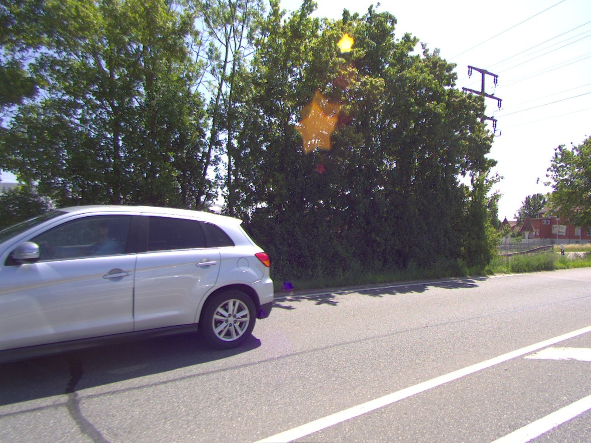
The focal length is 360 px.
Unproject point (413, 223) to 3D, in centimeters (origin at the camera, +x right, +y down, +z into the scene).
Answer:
(455, 9, 1387)

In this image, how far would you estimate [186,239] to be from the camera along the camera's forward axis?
3.88m

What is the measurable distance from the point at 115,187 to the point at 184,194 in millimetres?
2001

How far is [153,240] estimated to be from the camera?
4165mm

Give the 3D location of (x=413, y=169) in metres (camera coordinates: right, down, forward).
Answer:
(4.56, -1.94, 14.02)

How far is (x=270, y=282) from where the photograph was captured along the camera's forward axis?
16.1 feet

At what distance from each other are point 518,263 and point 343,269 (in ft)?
28.0

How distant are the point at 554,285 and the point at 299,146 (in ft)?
27.1

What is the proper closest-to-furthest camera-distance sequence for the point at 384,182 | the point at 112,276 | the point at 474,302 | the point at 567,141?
the point at 112,276 < the point at 474,302 < the point at 384,182 < the point at 567,141

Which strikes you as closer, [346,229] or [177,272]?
[177,272]

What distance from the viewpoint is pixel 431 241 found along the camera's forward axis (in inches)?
553

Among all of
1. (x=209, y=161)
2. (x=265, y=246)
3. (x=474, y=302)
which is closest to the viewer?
(x=265, y=246)

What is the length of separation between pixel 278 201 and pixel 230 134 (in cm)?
257

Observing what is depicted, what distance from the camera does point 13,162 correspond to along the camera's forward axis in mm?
8381

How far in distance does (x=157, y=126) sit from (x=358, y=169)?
646 cm

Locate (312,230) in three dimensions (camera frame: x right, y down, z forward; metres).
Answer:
(0.52, 0.26, 10.93)

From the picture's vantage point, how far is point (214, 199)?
11138 mm

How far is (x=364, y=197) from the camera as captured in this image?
11532 mm

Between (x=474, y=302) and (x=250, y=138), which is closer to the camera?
(x=474, y=302)

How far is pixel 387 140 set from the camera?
11.3 metres

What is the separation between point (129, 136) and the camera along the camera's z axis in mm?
8417

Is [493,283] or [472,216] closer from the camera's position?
[493,283]

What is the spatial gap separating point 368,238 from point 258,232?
28.4 feet
